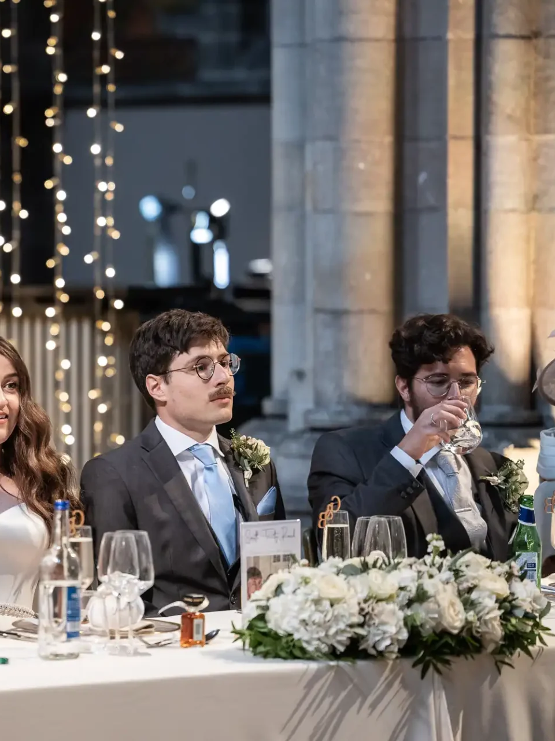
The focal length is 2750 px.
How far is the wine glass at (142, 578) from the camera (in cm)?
518.1
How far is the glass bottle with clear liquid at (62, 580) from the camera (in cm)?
515.2
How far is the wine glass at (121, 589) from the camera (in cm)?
517.4
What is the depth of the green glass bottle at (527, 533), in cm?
636.3
